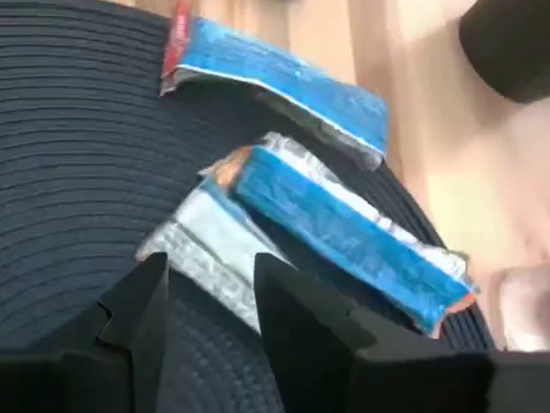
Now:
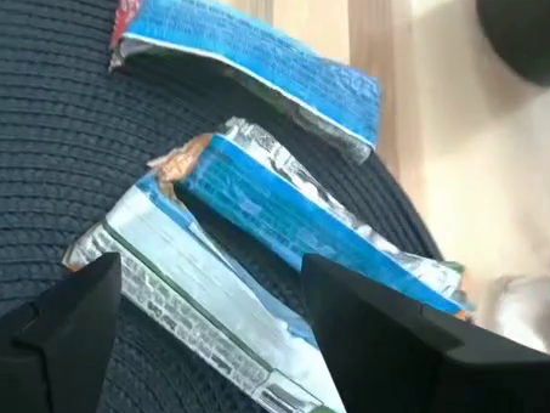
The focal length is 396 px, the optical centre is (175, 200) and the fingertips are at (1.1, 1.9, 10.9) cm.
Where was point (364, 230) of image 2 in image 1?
[385, 223]
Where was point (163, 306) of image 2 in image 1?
[225, 288]
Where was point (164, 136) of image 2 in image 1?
[208, 150]
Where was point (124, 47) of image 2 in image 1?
[176, 76]
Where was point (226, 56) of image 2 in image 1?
[264, 82]
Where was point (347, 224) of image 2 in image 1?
[371, 218]
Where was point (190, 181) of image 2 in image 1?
[237, 185]
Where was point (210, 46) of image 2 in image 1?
[250, 74]
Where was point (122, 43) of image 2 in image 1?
[175, 72]
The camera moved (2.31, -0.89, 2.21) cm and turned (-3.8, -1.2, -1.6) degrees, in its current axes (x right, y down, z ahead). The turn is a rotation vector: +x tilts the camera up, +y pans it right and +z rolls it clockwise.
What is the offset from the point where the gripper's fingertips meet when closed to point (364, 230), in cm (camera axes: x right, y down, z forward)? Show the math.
In image 1: (385, 223)
Lens distortion: small
Without the rotation = (385, 223) rotated by (3.8, 1.2, 1.6) degrees = (395, 203)
Parallax in x = 395 − 364 = 31 px
Pixels from centre = 395 − 175 = 220 px
Depth = (focal length × move right − pixels from centre × move ahead) ÷ parallax = (396 × 2.31 − 220 × 2.21) ÷ 31 = (914.76 − 486.2) ÷ 31 = 428.56 ÷ 31 = 13.8 cm
Right of the camera = (x − centre x) × depth ÷ focal length = (364 − 175) × 13.8 ÷ 396 = 6.6 cm
Down from the camera = (y − centre y) × depth ÷ focal length = (230 − 200) × 13.8 ÷ 396 = 1.0 cm
From the fingertips = (right, down, depth) − fingertips = (6.6, 1.0, 13.8) − (1.1, 1.9, 10.9) = (5.5, -0.9, 2.9) cm
Between the fingers? no
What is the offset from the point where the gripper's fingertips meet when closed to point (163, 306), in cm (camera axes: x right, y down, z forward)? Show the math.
In image 1: (225, 288)
Lens distortion: small
Without the rotation = (225, 288) rotated by (3.8, 1.2, 1.6) degrees = (231, 262)
Parallax in x = 231 − 163 = 68 px
Pixels from centre = 231 − 175 = 56 px
Depth = (focal length × move right − pixels from centre × move ahead) ÷ parallax = (396 × 2.31 − 56 × 2.21) ÷ 68 = (914.76 − 123.76) ÷ 68 = 791 ÷ 68 = 11.6 cm
Right of the camera = (x − centre x) × depth ÷ focal length = (163 − 175) × 11.6 ÷ 396 = -0.4 cm
Down from the camera = (y − centre y) × depth ÷ focal length = (306 − 200) × 11.6 ÷ 396 = 3.1 cm
From the fingertips = (right, down, depth) − fingertips = (-0.4, 3.1, 11.6) − (1.1, 1.9, 10.9) = (-1.5, 1.2, 0.7) cm
Between the fingers? maybe
